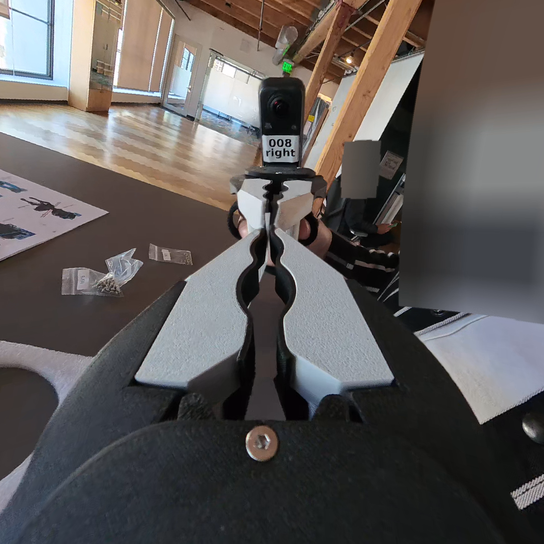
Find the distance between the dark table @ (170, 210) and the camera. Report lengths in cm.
Roughly 55.1 cm
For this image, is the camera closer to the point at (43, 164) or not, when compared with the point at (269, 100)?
No
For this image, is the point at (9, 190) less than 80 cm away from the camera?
Yes
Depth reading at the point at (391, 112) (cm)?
Roughly 428.0 cm
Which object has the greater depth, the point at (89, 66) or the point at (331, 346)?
The point at (89, 66)
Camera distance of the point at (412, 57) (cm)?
Roughly 413.8 cm
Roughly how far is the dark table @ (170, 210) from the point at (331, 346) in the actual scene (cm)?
Roughly 54.7 cm
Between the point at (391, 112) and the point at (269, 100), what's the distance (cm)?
Roughly 510.7 cm
